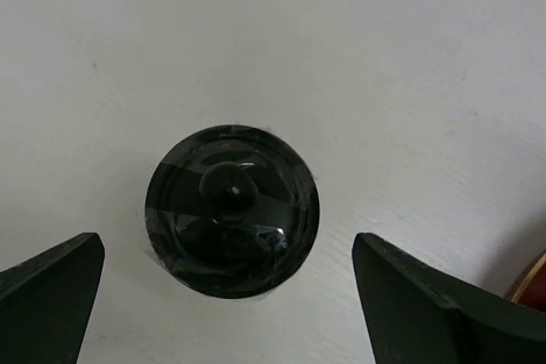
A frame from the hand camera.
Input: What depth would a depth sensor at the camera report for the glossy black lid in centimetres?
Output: Around 15.3 centimeters.
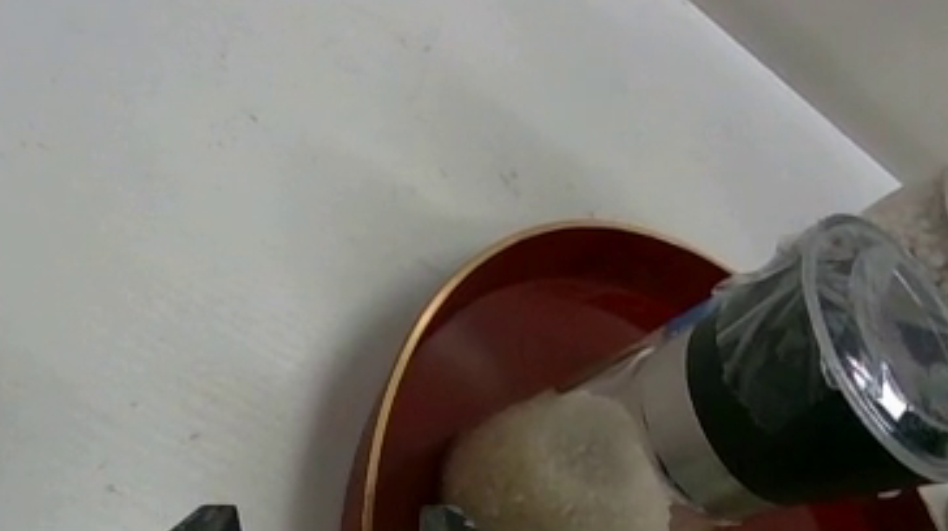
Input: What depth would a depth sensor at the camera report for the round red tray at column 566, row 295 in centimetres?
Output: Around 37.6 centimeters.
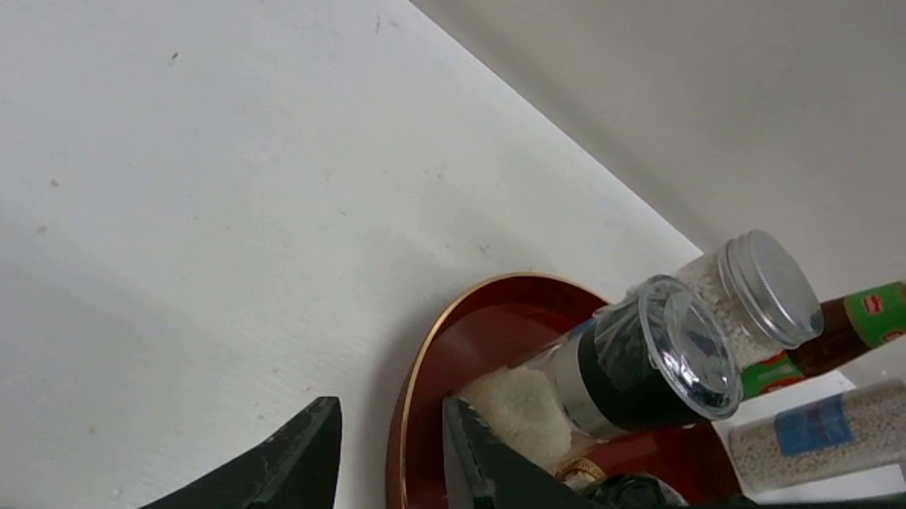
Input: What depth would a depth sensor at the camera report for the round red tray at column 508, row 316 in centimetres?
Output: Around 38.9 centimeters.
